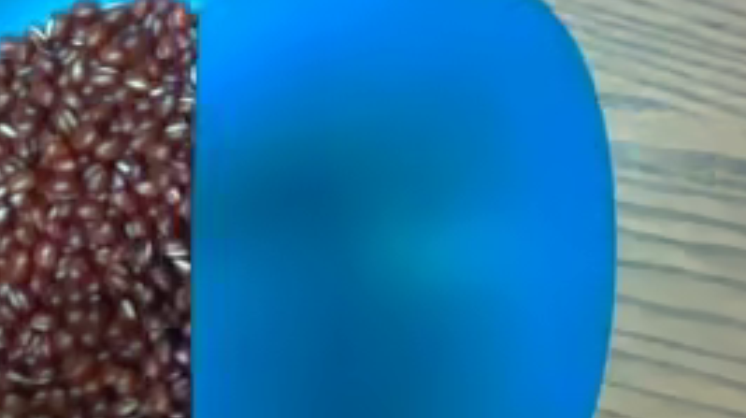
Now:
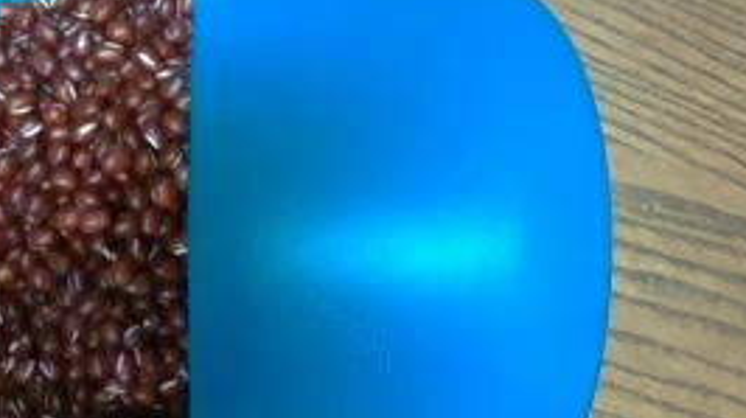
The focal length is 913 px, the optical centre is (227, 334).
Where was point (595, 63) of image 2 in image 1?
[639, 26]
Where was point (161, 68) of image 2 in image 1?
[153, 88]
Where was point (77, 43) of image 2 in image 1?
[73, 71]
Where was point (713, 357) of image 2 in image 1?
out of view
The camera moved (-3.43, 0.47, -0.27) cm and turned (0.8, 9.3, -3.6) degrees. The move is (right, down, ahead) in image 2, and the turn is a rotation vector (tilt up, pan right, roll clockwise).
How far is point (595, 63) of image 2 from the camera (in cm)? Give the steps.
Same point in image 1: (639, 26)
Lens distortion: small
Corrected for the turn = (639, 26) rotated by (-0.8, -9.3, 3.6) degrees = (487, 78)
Parallax in x = 487 - 595 = -108 px
Pixels from centre = 487 - 227 = 260 px
Depth = (focal length * move right - pixels from centre * move ahead) / parallax = (913 * (-3.43) - 260 * (-0.27)) / (-108) = (-3131.59 - (-70.2)) / (-108) = -3061.39 / (-108) = 28.3 cm
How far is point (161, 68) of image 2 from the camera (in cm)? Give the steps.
Same point in image 1: (153, 88)
Lens distortion: small
Corrected for the turn = (153, 88) rotated by (-0.8, -9.3, 3.6) degrees = (17, 87)
Parallax in x = 17 - 161 = -144 px
Pixels from centre = 17 - 227 = -210 px
Depth = (focal length * move right - pixels from centre * move ahead) / parallax = (913 * (-3.43) - (-210) * (-0.27)) / (-144) = (-3131.59 - 56.7) / (-144) = -3188.29 / (-144) = 22.1 cm
